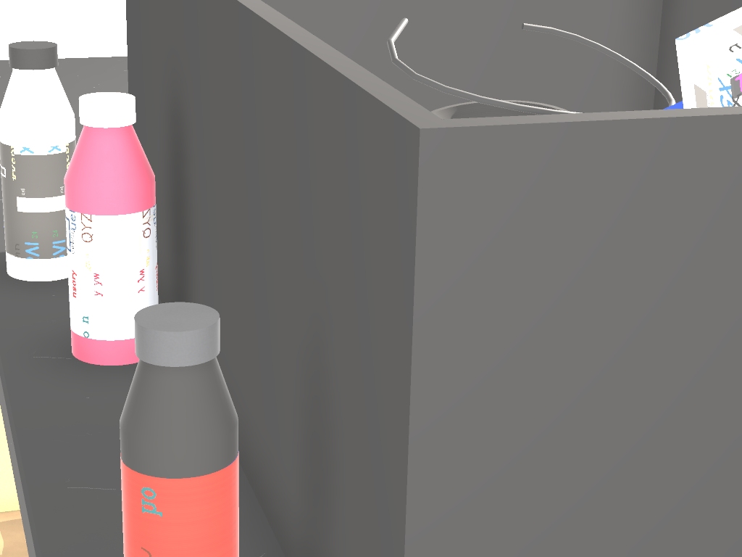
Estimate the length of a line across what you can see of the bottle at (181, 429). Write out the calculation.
Real span: about 4.2 cm
Endpoints: (119, 430), (237, 429)
Apparent span = sqrt((237 - 119)^2 + (430 - 429)^2) = 118 px
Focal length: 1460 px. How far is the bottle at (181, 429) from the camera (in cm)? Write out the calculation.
Distance = focal length * real span / apparent span = 1460 * 4.2 / 118 = 52.0 cm
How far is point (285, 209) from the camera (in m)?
0.571
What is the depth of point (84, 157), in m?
0.782
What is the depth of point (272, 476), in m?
0.631
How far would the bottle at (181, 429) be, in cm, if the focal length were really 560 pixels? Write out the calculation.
Distance = focal length * real span / apparent span = 560 * 4.2 / 118 = 19.9 cm
